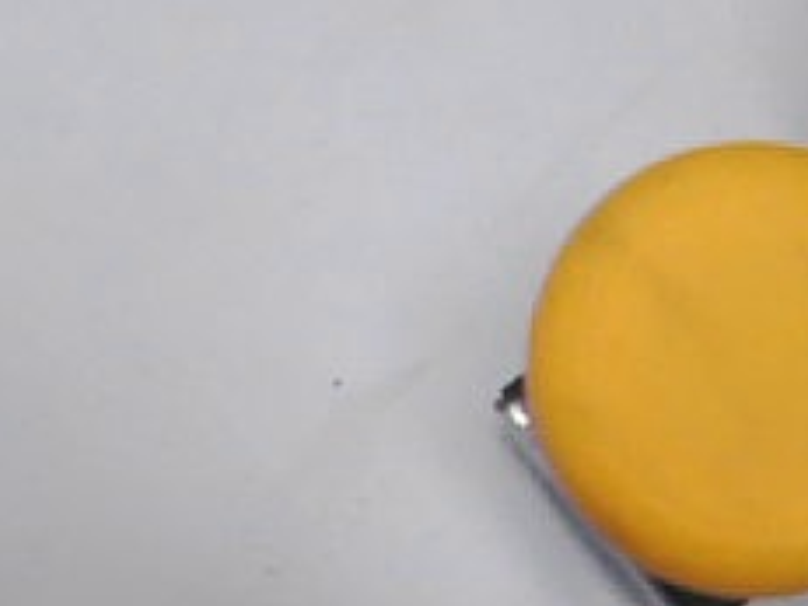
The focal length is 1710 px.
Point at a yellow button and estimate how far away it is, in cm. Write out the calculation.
Pixel: (753, 380)
Edge pixels: (755, 145), (755, 593)
Apparent size = 593 - 145 = 448 px
True size ~ 3.7 cm
Depth = focal length * true size / apparent size = 1710 * 3.7 / 448 = 14.1 cm
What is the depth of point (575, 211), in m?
0.218
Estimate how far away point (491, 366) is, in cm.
21.5
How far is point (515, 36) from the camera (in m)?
0.219
